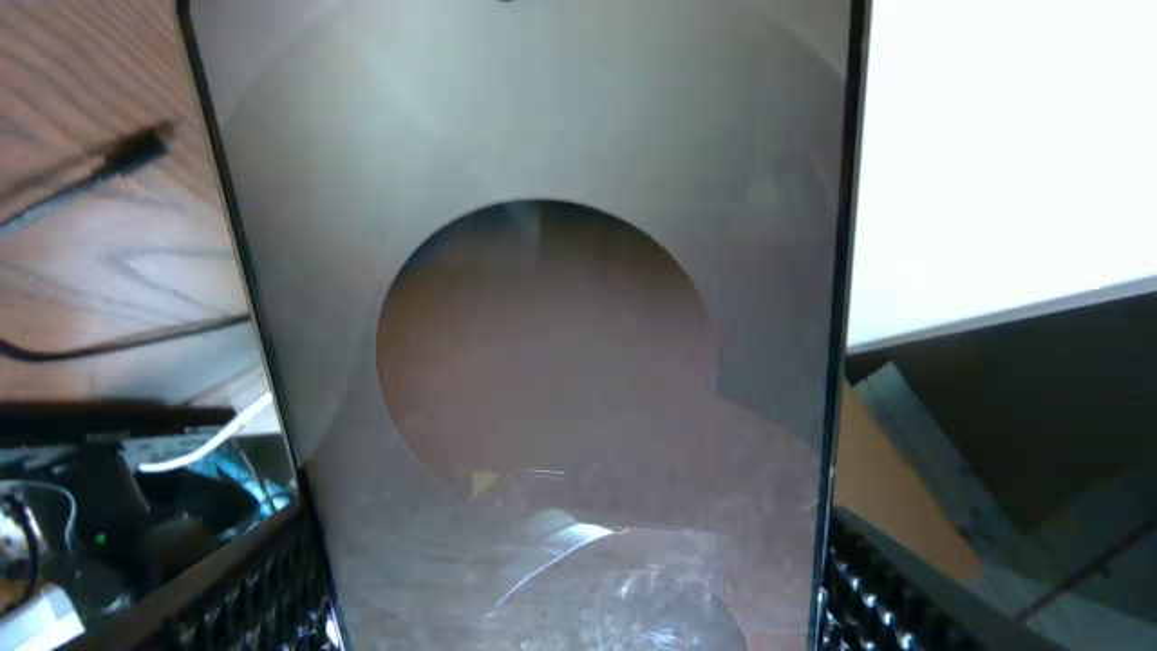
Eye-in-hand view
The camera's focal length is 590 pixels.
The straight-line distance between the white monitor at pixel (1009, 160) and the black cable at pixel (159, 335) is 677 millimetres.
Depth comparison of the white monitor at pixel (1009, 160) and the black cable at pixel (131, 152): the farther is the white monitor.
